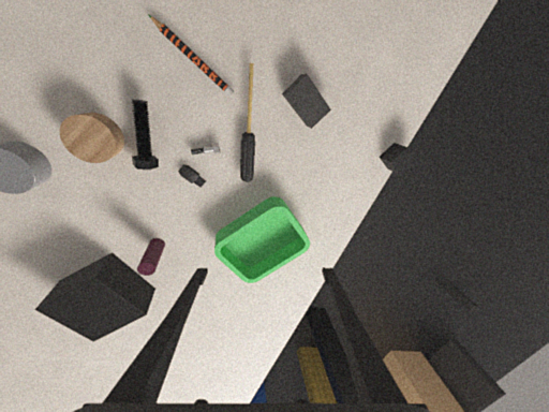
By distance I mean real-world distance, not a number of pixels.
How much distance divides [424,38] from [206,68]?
0.866 feet

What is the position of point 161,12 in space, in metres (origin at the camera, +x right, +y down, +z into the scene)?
(-0.110, -0.189, 0.218)

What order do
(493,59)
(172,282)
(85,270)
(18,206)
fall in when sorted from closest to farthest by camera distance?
(18,206), (85,270), (172,282), (493,59)

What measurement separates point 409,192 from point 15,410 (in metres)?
1.598

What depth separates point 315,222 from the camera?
37.3 cm

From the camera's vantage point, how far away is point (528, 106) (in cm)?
114.8

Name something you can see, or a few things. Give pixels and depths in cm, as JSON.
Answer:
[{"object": "block", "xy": [307, 101], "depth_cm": 26.0}, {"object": "tray", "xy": [261, 240], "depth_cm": 36.5}, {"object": "cylinder", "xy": [151, 256], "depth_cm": 29.6}, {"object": "pencil", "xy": [192, 56], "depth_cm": 23.2}, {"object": "screwdriver", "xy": [248, 138], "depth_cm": 27.2}, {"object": "bolt", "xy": [207, 149], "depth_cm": 27.6}]

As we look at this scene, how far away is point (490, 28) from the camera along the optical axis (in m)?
0.936

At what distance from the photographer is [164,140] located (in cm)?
27.1

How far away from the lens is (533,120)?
3.919 ft

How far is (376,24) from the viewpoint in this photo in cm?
25.6

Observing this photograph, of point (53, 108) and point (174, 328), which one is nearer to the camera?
point (174, 328)

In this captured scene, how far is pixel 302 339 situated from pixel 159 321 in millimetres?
1636

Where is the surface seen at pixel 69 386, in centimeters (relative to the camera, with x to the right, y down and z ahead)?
(-41.3, 36.4, 44.9)

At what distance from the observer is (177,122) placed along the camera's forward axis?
26.5 cm

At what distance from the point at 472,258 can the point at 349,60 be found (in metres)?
2.050

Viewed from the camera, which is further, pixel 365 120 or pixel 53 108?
pixel 365 120

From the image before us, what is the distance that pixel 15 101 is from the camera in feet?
0.750
